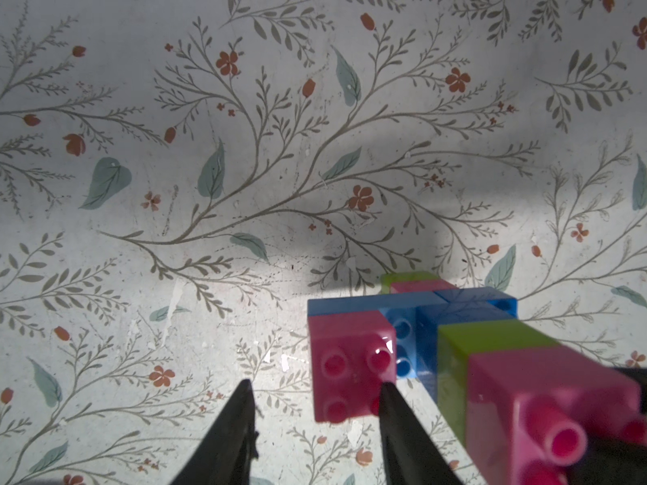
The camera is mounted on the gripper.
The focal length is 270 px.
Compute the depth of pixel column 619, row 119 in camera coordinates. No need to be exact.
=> Roughly 18 centimeters from the viewpoint.
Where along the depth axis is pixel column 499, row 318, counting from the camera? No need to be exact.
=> Somewhere near 10 centimeters.
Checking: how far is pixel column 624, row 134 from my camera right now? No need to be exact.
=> Approximately 18 centimeters.
